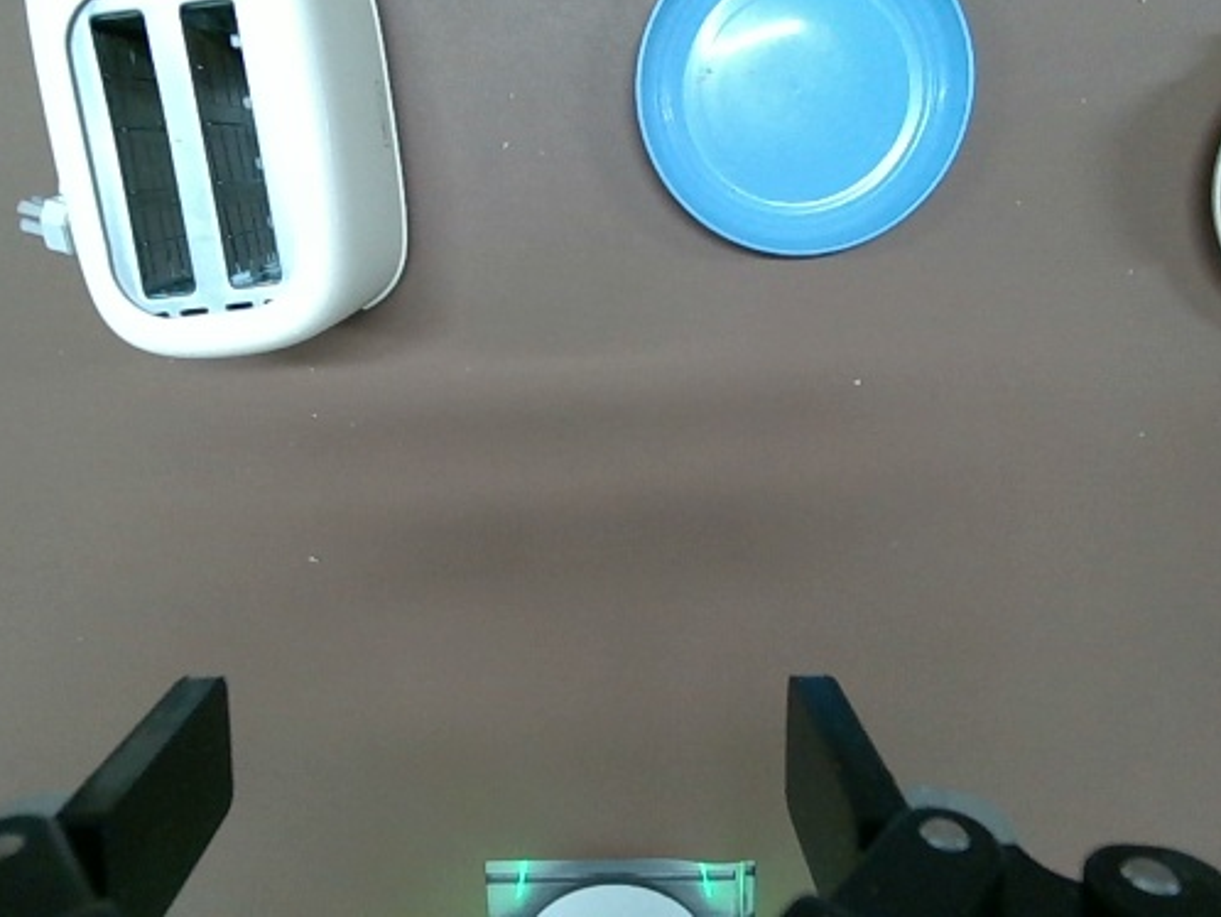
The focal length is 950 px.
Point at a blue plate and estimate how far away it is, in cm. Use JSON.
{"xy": [805, 52], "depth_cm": 56.5}
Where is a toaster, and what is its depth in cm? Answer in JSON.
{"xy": [207, 40], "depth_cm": 44.0}
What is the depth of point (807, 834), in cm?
13.5
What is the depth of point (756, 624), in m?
0.643
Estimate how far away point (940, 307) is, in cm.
59.9
